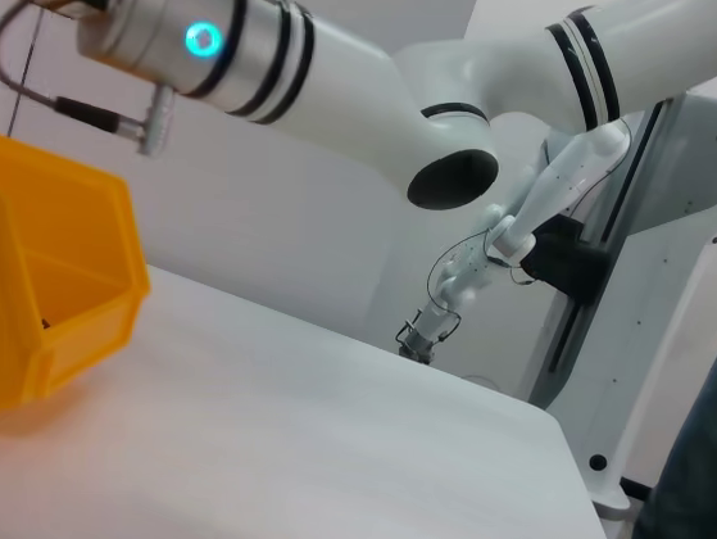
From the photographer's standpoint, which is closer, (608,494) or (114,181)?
(114,181)

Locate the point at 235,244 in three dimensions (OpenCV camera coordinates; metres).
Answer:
(-0.127, -0.026, 0.805)

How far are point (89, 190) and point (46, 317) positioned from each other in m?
0.085

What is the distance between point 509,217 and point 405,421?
1337mm

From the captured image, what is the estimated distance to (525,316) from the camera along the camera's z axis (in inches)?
98.37

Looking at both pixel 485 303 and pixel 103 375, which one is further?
pixel 485 303

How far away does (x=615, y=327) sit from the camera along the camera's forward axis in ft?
6.396

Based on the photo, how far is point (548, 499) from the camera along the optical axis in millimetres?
537

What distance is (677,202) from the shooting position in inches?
73.82

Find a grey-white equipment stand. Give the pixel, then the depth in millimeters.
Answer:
[666,252], 1901 millimeters

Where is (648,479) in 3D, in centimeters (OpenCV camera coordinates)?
(100.3, 72.7, 271.7)

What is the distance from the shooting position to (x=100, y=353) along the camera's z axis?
0.444 m

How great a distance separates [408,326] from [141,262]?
5.311 ft

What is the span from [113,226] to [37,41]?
40.1 cm

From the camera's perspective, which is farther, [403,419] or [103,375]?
[403,419]

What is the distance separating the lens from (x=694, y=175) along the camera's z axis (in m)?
1.860

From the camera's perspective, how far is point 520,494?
52.9 centimetres

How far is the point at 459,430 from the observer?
60.9 centimetres
